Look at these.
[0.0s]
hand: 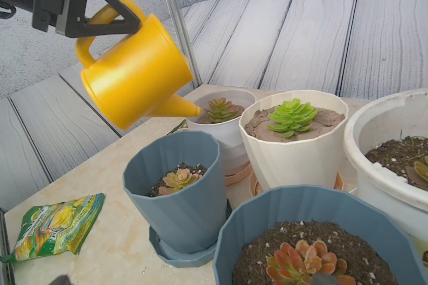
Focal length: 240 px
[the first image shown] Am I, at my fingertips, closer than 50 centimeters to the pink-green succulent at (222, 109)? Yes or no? yes
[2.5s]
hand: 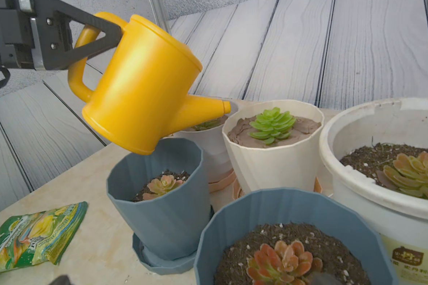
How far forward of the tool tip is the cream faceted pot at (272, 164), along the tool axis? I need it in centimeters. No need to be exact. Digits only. 19
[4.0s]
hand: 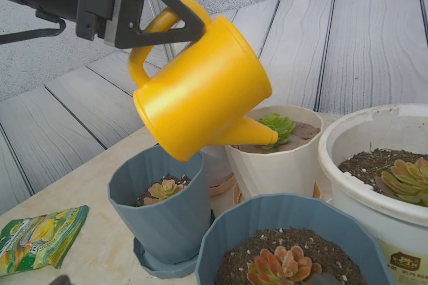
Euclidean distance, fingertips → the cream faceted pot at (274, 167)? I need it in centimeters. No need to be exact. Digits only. 22
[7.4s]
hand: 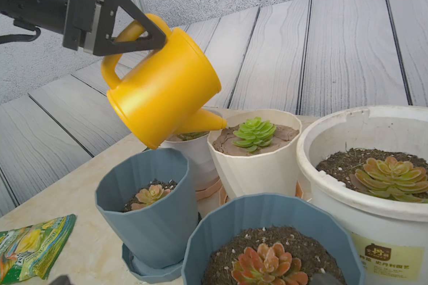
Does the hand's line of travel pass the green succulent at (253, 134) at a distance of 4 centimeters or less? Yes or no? no
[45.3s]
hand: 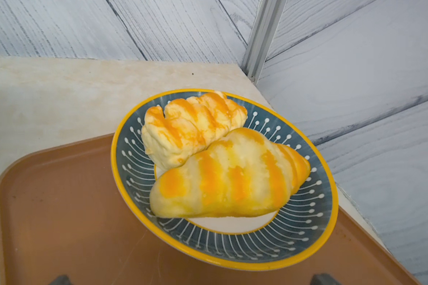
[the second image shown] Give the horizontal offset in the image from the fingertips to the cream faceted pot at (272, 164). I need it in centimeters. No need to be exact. 9 to the right
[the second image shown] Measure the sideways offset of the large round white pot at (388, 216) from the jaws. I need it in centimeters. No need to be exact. 15 to the right
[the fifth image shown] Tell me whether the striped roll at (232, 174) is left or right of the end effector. right
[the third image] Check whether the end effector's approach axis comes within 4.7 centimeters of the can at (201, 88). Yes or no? yes
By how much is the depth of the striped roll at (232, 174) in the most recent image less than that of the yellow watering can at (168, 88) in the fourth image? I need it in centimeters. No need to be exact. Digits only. 10
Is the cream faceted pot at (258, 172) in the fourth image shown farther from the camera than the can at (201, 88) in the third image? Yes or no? yes
